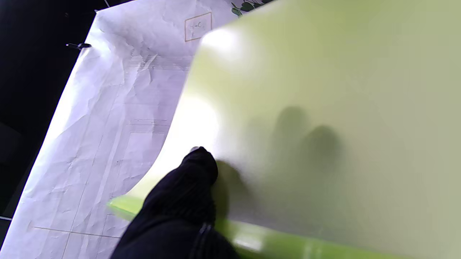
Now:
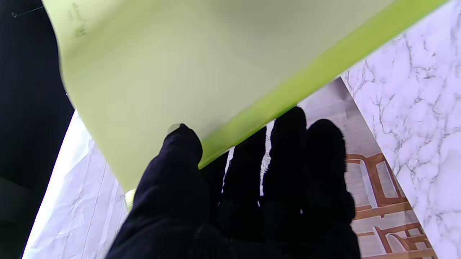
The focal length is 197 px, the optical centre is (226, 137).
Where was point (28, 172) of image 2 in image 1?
[22, 117]
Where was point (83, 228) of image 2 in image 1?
[78, 186]
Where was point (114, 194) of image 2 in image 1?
[111, 158]
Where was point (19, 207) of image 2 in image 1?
[13, 150]
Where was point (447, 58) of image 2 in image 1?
out of view
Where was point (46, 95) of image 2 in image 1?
[43, 38]
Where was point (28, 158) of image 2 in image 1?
[23, 103]
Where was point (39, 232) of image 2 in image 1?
[35, 183]
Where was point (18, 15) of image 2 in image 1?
out of view
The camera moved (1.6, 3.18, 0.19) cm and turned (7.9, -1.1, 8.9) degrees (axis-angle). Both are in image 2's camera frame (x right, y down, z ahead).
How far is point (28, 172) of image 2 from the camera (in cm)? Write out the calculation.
Match in image 1: (22, 117)
Lens distortion: small
Without the rotation = (22, 117) rotated by (-7.9, 1.1, -8.9) degrees = (30, 175)
Parallax in y = 175 - 172 = 3 px, too small to triangulate
Depth by eye ≈ 208.7 cm
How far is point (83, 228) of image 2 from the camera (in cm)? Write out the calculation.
Match in image 1: (78, 186)
Lens distortion: small
Without the rotation = (78, 186) rotated by (-7.9, 1.1, -8.9) degrees = (88, 238)
Parallax in y = 238 - 228 = 10 px
Pixels from centre = 238 - 137 = 101 px
Depth = (focal length · move down - pixels from centre · move ahead) / parallax = (197 · 3.18 - 101 · 0.19) / 10 = (626.46 - 19.19) / 10 = 607.27 / 10 = 60.7 cm
